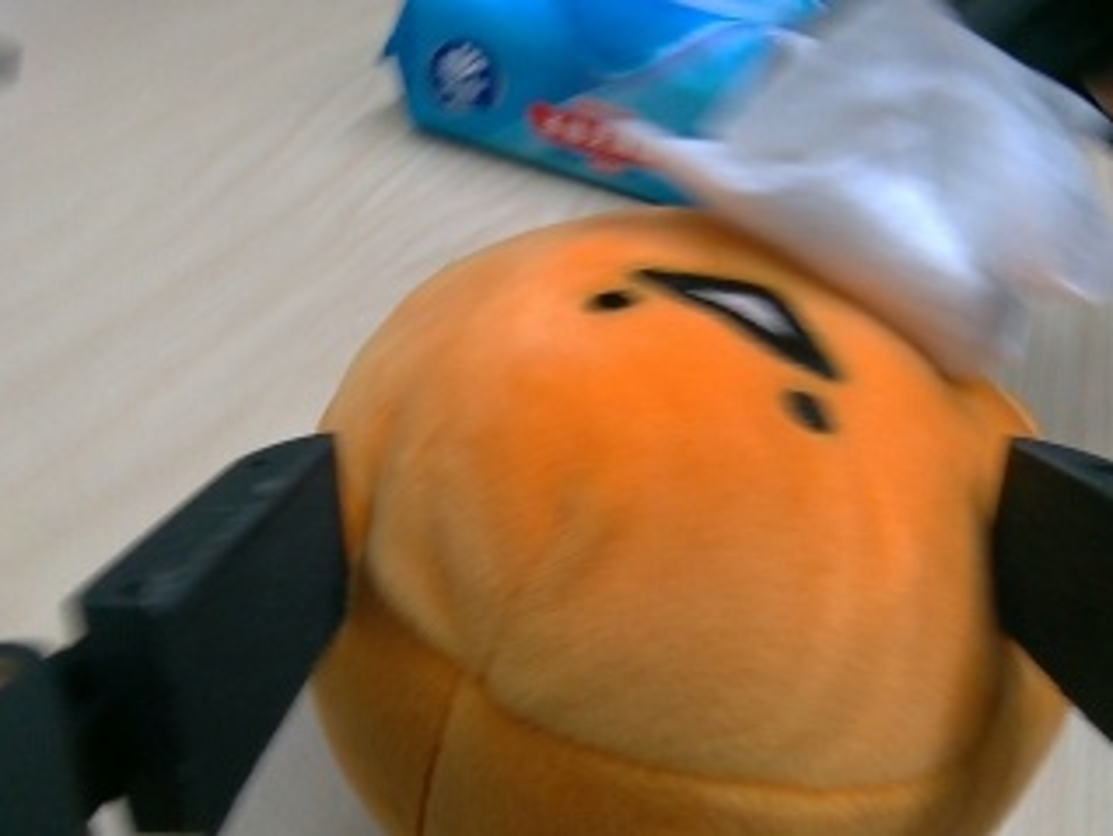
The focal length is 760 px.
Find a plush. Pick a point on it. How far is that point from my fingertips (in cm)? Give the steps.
Where the fingertips would meet: pixel (663, 470), depth ≈ 11.4 cm
Plush: pixel (673, 645), depth ≈ 6.8 cm
Forward = object depth − fingertip depth = 6.8 − 11.4 = -4.6 cm
Right of the fingertips ≈ -0.3 cm
Down from the fingertips ≈ 1.3 cm
Distance = √(forward² + right² + down²) = √((-4.6)² + (-0.3)² + 1.3²) = 4.8 cm
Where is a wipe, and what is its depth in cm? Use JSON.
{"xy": [901, 162], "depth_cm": 10.5}
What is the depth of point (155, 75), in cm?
35.4
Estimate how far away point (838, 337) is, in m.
0.09
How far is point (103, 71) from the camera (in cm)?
35.3
